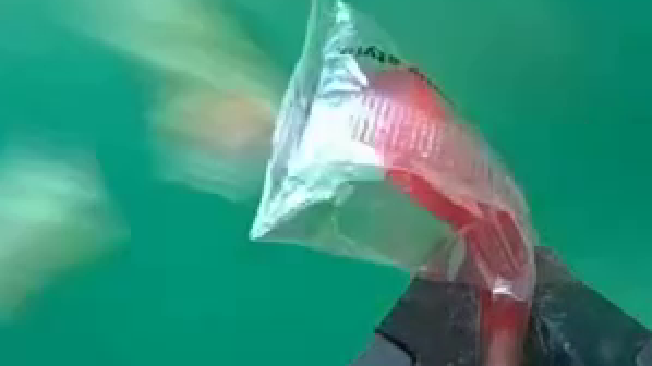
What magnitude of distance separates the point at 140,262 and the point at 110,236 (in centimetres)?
1.5

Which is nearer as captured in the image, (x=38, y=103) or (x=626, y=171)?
(x=626, y=171)

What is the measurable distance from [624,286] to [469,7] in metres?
0.081

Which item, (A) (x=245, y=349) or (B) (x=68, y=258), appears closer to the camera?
(A) (x=245, y=349)

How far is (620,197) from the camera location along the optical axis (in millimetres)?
167

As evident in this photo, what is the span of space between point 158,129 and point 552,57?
0.127m

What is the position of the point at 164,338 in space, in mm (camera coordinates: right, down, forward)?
(-52, 51, 247)

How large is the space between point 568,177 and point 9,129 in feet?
0.641

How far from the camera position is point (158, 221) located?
241 millimetres

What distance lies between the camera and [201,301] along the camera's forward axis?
23.7 centimetres

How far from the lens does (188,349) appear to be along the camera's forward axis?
0.243 meters

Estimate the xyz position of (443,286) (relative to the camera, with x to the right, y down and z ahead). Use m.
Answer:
(0.015, 0.013, 0.087)

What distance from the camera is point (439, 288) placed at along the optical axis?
0.086 meters

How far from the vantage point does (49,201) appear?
0.858 ft

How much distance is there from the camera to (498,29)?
176 millimetres

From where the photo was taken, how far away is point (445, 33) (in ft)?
0.601

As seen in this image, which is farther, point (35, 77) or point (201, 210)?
point (35, 77)
